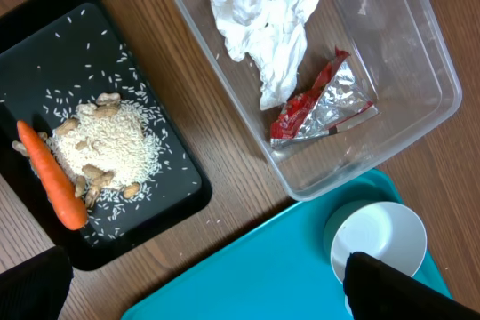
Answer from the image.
How far apart are the jaw tips and the carrot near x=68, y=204 (cm)? A rough figure will do.
28
The teal tray near x=266, y=279 or the foil wrapper: which one is nearer the fingertips?
foil wrapper
Fingertips to the black tray near x=25, y=57, what's the distance (cm)? A rough figure will do.
33
